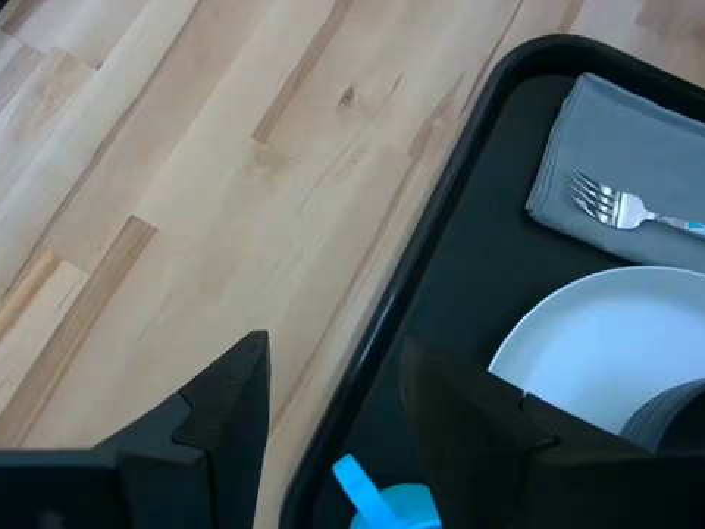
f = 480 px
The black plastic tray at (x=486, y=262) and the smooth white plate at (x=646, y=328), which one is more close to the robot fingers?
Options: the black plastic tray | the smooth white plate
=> the black plastic tray
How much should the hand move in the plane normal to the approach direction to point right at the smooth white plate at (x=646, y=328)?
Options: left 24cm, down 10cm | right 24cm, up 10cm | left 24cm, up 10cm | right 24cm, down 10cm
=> right 24cm, down 10cm
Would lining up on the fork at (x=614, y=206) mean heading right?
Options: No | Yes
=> Yes
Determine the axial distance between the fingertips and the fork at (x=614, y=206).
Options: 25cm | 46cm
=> 25cm
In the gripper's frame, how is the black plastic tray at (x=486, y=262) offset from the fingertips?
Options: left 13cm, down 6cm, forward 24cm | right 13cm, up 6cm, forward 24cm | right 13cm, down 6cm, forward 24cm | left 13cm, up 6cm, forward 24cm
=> right 13cm, down 6cm, forward 24cm
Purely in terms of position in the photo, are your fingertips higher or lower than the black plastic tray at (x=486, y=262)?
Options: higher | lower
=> lower
